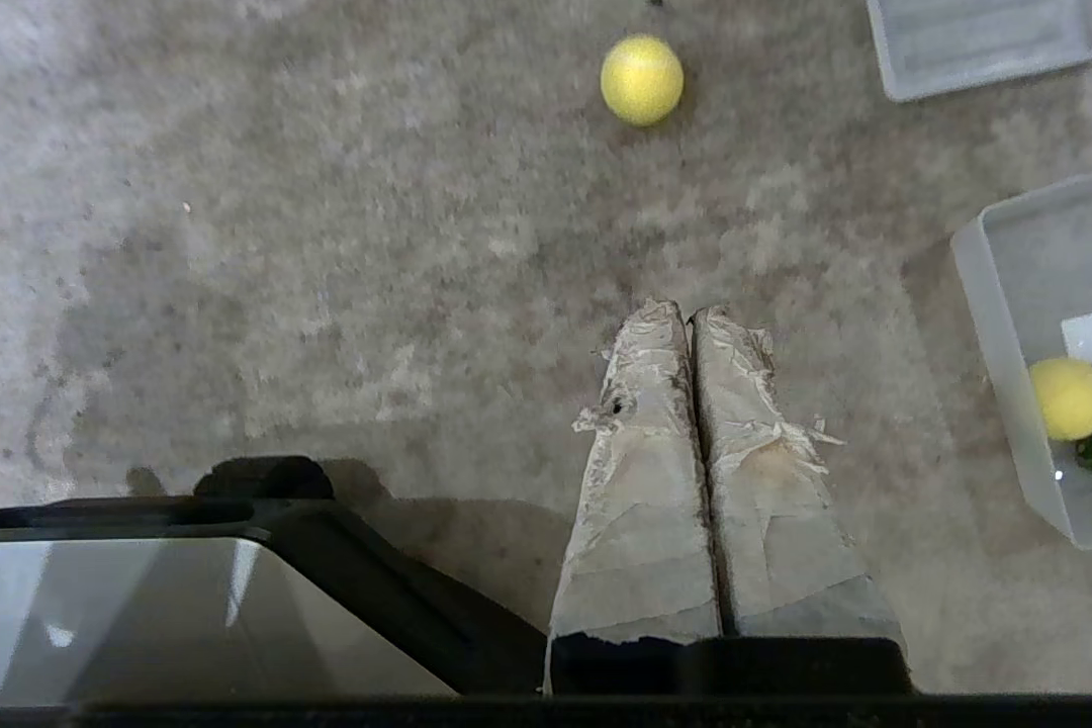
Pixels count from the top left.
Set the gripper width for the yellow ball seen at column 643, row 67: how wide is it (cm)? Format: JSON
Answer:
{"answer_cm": 6.6}
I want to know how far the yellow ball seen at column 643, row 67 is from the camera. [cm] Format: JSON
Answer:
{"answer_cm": 50.2}
